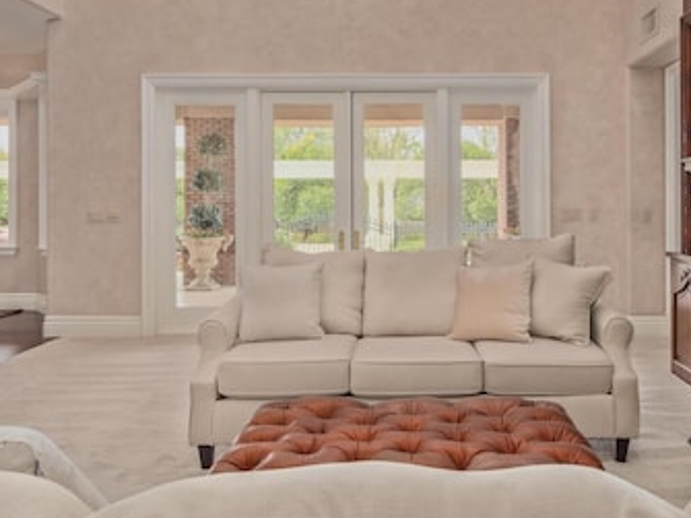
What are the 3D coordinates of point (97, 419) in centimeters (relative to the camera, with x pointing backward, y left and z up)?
(-448, 129, -84)

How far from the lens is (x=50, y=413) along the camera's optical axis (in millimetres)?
4639

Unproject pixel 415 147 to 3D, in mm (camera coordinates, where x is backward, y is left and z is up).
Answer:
(-7000, -621, 981)

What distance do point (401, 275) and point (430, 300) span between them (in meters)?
0.20

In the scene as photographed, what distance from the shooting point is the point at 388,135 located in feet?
22.9

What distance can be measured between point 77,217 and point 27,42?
2.33 m

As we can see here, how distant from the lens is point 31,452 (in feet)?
3.80

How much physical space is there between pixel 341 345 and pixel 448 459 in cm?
153

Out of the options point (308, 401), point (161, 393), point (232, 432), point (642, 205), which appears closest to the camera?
point (308, 401)

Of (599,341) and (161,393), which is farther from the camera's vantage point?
(161,393)

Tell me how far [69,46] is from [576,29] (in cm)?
431

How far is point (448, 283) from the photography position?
13.4 ft

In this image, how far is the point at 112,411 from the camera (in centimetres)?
464

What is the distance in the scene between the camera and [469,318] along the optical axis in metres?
3.85

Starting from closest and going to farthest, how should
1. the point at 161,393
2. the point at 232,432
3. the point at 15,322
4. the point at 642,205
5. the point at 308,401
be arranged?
1. the point at 308,401
2. the point at 232,432
3. the point at 161,393
4. the point at 642,205
5. the point at 15,322

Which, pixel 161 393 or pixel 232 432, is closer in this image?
pixel 232 432

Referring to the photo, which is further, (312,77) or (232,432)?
(312,77)

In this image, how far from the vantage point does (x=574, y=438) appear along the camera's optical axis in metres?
2.43

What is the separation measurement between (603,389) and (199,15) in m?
4.91

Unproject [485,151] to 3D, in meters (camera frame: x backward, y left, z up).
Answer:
(-6.98, -1.24, 0.95)

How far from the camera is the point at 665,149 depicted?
21.2 ft

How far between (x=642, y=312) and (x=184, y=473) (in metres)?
4.47

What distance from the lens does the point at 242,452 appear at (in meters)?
2.34
